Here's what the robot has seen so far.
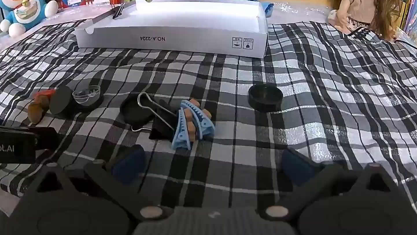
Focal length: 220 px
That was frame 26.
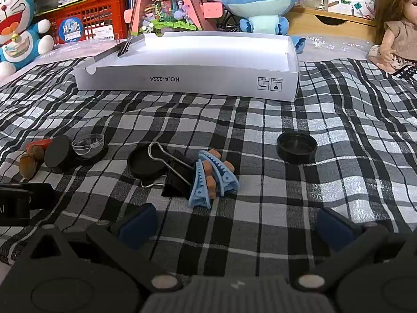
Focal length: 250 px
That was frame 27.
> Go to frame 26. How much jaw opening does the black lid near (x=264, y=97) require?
3.4 cm, roughly.
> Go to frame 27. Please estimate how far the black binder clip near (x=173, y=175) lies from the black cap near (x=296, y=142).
About 10.8 cm apart.
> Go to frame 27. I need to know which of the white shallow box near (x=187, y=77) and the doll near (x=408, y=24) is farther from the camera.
The doll is further.
